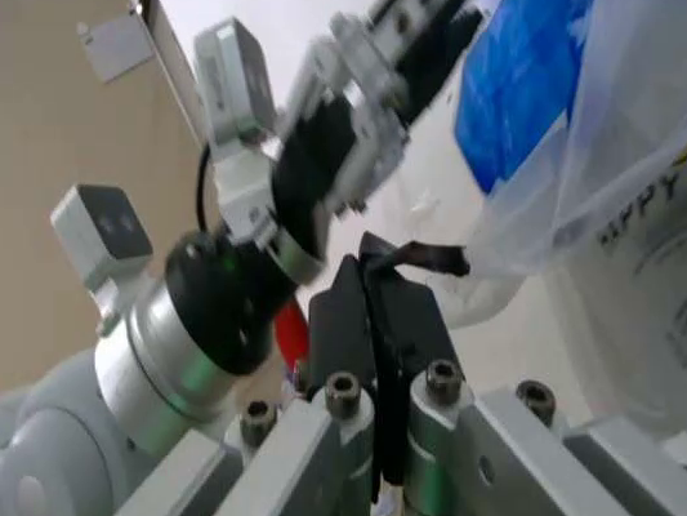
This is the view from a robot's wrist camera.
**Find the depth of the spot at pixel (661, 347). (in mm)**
About 312 mm.

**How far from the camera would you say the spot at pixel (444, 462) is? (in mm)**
Somewhere near 89 mm.

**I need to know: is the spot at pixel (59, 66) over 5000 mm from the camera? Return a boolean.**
False

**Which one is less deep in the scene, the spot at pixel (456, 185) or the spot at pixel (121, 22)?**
That's the spot at pixel (456, 185).

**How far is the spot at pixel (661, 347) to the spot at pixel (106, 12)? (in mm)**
roughly 2438 mm

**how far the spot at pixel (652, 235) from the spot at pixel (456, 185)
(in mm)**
Somewhere around 225 mm.

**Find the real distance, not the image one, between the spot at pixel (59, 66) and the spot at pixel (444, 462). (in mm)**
About 2409 mm.

